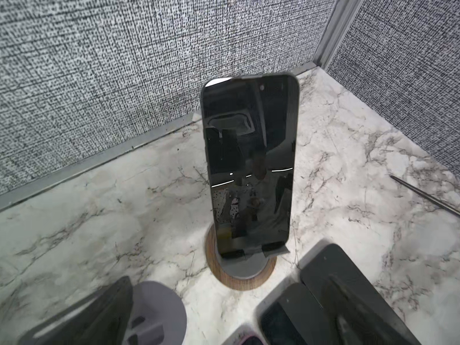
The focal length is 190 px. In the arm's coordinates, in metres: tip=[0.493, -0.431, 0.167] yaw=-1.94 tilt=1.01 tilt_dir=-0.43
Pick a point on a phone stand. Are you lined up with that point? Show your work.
Phone stand: at (240, 274)
Spot straight below the gripper: (211, 297)
Gap right in the picture ≈ 0.035 m
Gap up in the picture ≈ 0.021 m
Picture right, in the arm's axes = (cos(yaw), sin(yaw)) = (cos(-1.94), sin(-1.94)) = (-0.361, -0.933)
Picture up, in the arm's axes = (-sin(yaw), cos(yaw)) = (0.933, -0.361)
Move = gap right × picture right + gap up × picture up = 0.035 × (-0.361, -0.933) + 0.021 × (0.933, -0.361) = (0.007, -0.040) m
Goal = tip + move = (0.493, -0.431) + (0.007, -0.040) = (0.500, -0.471) m
Length of the move = √(0.007² + (-0.040)²) = 0.041 m
Lined up (within 0.02 m)? 0.041 ≥ 0.02, so no
